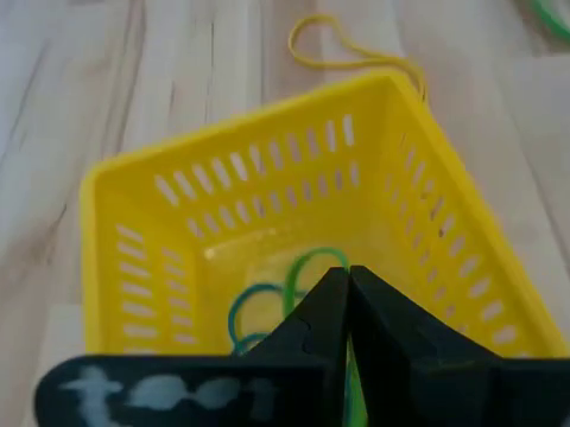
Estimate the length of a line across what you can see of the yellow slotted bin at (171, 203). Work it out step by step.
Physical size ≈ 12.0 cm
Edge pixels: (82, 210), (490, 213)
Apparent size = √((490 - 82)² + (213 - 210)²) = 408 px
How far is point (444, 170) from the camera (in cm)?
11.3
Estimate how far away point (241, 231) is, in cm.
16.4
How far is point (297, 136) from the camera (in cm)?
13.7
